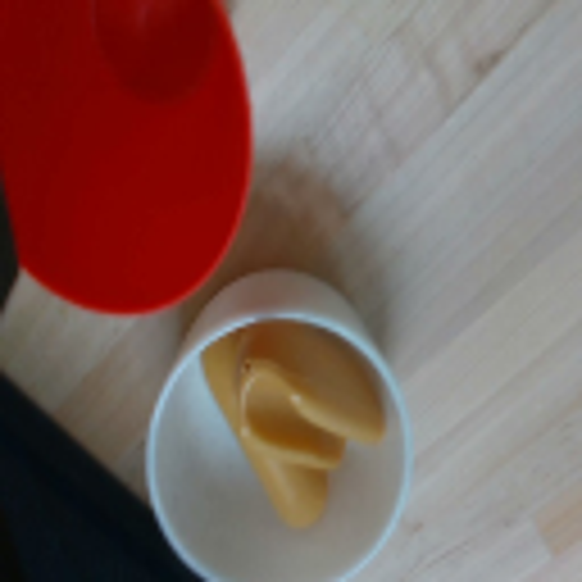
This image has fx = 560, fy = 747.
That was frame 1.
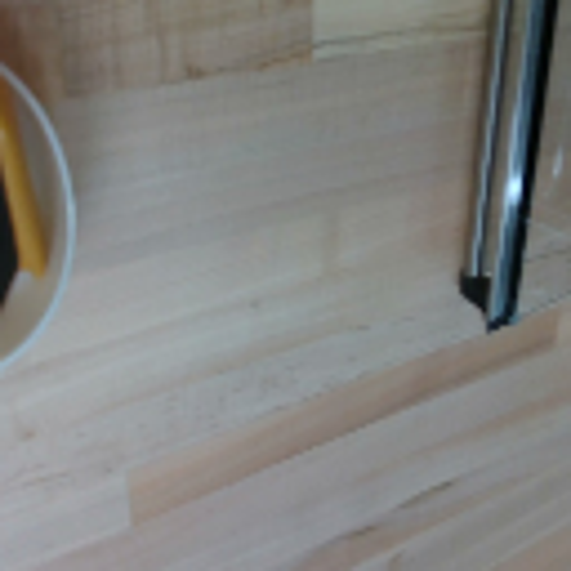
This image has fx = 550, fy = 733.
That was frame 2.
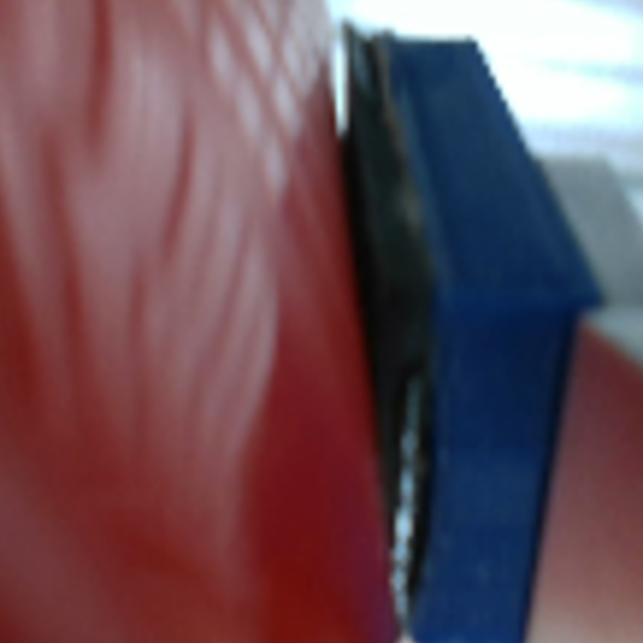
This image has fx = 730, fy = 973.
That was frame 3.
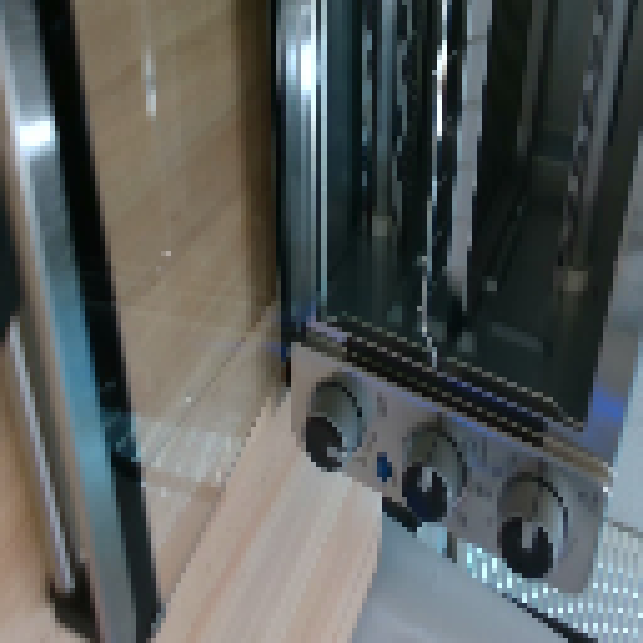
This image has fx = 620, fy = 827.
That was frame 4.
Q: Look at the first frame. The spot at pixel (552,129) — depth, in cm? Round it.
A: 23
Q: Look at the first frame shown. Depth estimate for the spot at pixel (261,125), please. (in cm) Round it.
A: 23
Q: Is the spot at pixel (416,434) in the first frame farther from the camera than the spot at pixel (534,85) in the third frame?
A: yes
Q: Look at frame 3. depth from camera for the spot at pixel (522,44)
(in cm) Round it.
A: 24
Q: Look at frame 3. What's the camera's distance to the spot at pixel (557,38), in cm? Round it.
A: 24
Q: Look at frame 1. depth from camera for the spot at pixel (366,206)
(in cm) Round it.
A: 24
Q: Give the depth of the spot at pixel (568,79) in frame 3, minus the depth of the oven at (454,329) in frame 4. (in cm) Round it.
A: -14
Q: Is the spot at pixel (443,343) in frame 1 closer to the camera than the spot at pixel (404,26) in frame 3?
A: no
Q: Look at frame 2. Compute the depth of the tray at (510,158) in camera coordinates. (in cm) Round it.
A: 38
